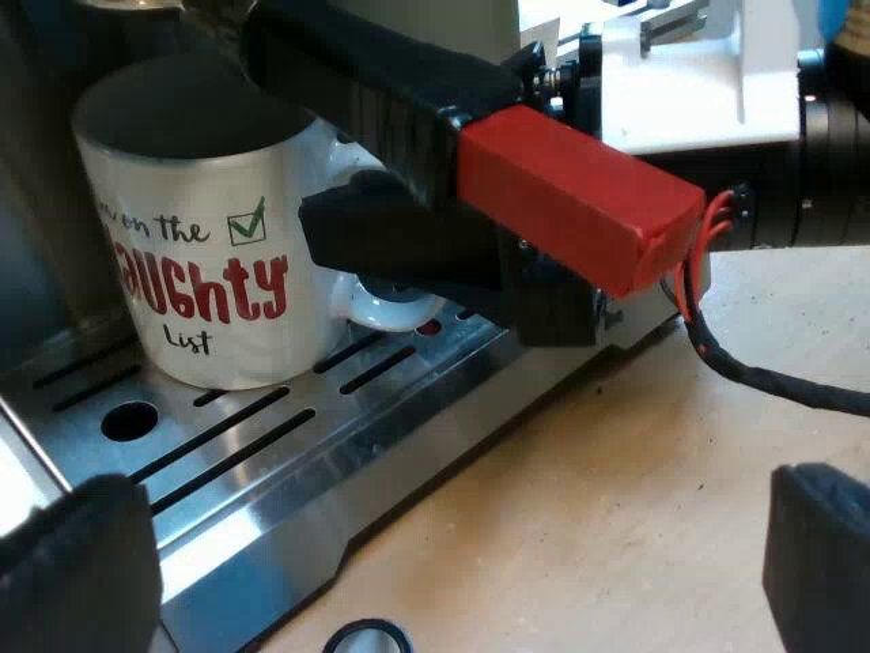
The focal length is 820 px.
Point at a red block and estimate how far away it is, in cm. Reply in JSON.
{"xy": [571, 191], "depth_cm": 14.8}
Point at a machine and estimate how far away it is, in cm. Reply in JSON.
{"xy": [34, 177], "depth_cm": 28.2}
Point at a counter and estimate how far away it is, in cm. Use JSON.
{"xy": [612, 449], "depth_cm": 35.8}
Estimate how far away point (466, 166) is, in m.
0.16
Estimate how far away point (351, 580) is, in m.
0.31
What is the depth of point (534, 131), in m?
0.16
